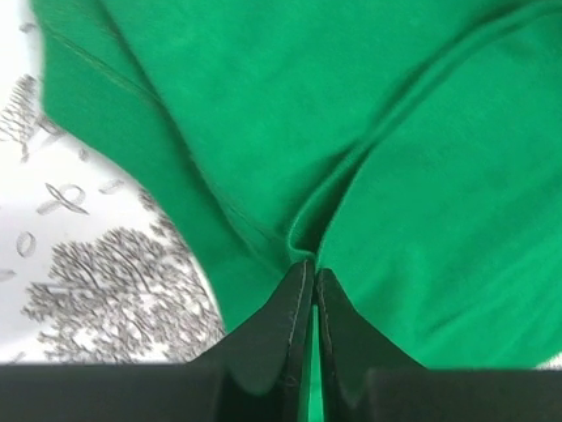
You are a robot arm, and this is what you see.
Is the point at (92, 306) further away from the camera than the point at (341, 58)? (Y/N)
=> Y
Is the point at (349, 227) further away from the camera than the point at (150, 3)? (Y/N)
=> Y
Is the point at (337, 290) further away from the camera than the point at (552, 17)? (Y/N)
=> N
Tell me how far it is between the point at (349, 227) and the point at (341, 58).
=> Close to 5.4 cm.
How much distance lies between the point at (150, 3) and the point at (92, 306), point to point?
=> Close to 9.7 cm.
What's the z-distance of the point at (116, 93) from the camera?
=> Approximately 13.0 cm.
Work out how far the point at (337, 290) is from the point at (116, 93).
=> About 7.3 cm apart.
